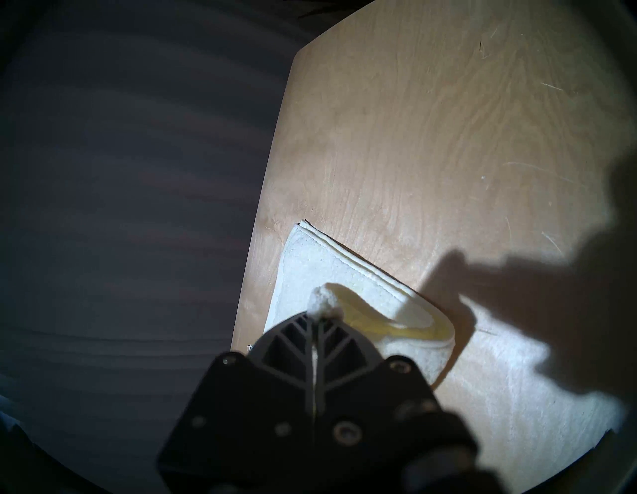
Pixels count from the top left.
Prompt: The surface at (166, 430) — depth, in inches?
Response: 46.7 in

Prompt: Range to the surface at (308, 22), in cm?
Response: 85.2 cm

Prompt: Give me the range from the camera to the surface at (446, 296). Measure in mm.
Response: 160 mm

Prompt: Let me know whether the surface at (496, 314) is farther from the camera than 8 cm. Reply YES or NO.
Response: YES

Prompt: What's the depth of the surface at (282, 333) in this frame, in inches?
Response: 3.9 in

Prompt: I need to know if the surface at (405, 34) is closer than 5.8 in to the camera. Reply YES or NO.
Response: NO

